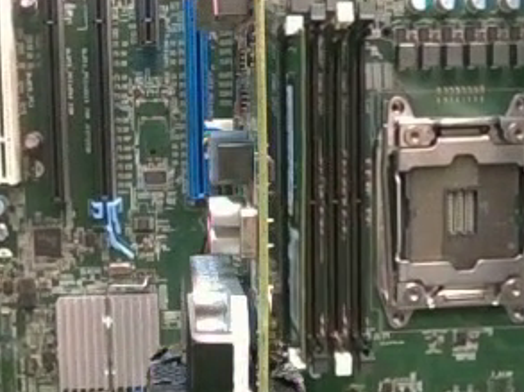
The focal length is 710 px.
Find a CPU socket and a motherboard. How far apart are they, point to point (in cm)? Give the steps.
CPU socket: at (458, 190), depth ≈ 31.0 cm
Motherboard: at (465, 25), depth ≈ 30.6 cm
Offset across the image ≈ 7.2 cm
Depth offset = 31.0 - 30.6 = 0.4 cm
Straight-line distance = sqrt(offset across the image^2 + depth offset^2) = sqrt(7.2^2 + 0.4^2) = 7.2 cm
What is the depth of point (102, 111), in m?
0.30
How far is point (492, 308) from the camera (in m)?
0.32
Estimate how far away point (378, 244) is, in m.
0.31
